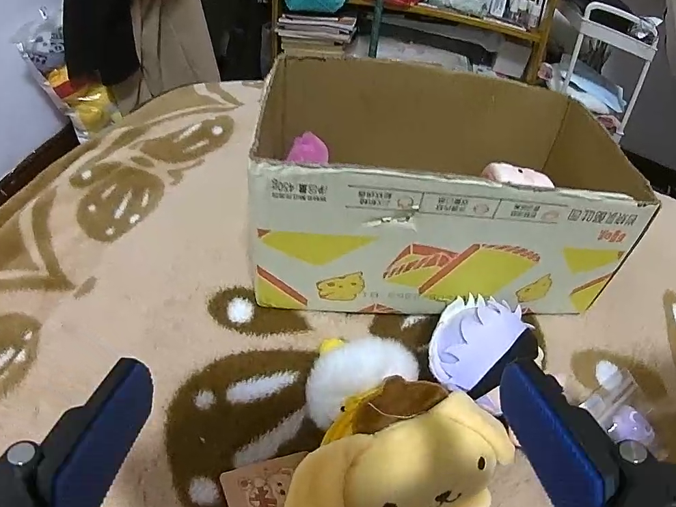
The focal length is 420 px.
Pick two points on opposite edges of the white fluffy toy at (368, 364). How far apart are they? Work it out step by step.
Real size ~ 5.8 cm
Edge pixels: (306, 399), (404, 345)
Size in the image = sqrt((404 - 306)**2 + (399 - 345)**2) = 112 px
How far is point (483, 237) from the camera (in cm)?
21.6
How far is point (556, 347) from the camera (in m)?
0.26
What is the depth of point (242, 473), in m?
0.19
